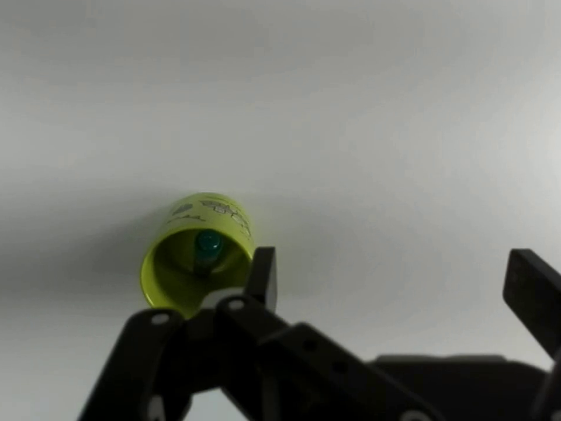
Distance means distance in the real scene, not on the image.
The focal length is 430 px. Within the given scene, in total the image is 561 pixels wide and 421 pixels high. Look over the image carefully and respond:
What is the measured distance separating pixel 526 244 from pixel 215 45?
377 millimetres

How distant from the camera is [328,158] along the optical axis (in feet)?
1.319

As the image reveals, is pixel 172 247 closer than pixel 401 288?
Yes

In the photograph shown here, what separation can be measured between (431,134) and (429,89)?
0.042 metres

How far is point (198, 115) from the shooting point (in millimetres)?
380

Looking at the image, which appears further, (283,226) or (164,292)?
(283,226)

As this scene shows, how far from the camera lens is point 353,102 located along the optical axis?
0.388 m

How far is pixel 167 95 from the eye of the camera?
373mm

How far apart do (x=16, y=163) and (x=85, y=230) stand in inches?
3.02

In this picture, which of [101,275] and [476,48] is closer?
[476,48]

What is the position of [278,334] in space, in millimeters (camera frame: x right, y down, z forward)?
(0, 28, 97)

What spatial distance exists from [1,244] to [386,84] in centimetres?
37.2

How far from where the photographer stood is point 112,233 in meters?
0.405

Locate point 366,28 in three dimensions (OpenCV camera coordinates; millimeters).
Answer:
(75, -158, 370)

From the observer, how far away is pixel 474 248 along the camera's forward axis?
446 millimetres

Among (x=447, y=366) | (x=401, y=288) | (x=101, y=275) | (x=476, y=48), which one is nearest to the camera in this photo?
(x=447, y=366)

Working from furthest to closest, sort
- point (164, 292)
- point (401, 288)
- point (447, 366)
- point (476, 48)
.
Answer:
point (401, 288)
point (476, 48)
point (164, 292)
point (447, 366)

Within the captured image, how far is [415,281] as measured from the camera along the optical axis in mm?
451

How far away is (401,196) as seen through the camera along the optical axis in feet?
1.379

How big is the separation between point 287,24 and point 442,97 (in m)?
0.158

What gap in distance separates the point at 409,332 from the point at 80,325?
0.340 meters

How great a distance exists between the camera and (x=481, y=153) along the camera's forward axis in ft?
1.359

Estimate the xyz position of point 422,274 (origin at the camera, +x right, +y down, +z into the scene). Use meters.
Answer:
(0.153, 0.069, 0.449)
